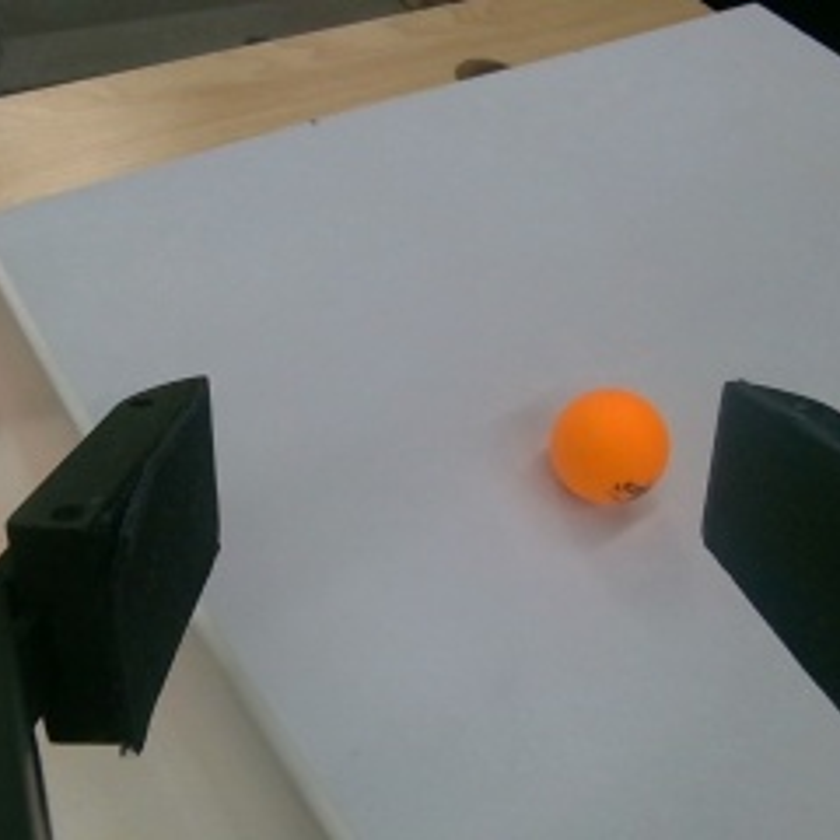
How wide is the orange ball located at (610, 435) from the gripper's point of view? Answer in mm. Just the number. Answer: 39
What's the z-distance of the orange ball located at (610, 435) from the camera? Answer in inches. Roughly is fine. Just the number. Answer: 10
